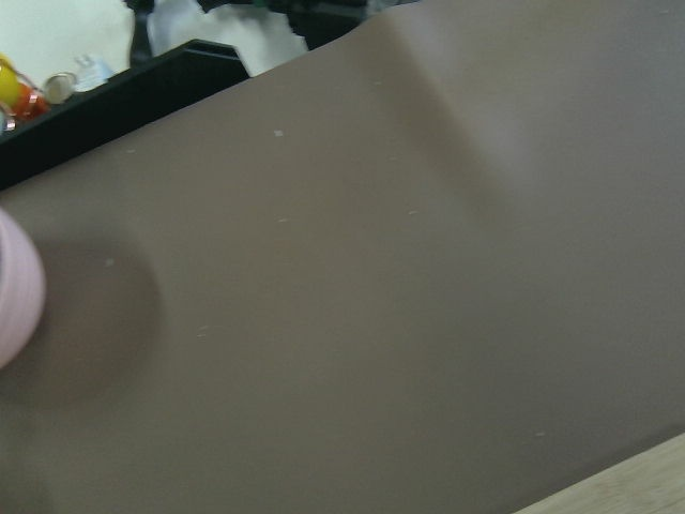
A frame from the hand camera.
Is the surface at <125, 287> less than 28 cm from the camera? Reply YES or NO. NO
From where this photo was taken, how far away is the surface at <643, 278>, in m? 0.414 m
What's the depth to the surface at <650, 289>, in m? 0.411 m
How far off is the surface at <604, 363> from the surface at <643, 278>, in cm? 8.0 cm
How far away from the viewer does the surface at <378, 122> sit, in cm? 49.1 cm
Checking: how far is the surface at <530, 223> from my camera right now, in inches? 17.4 in
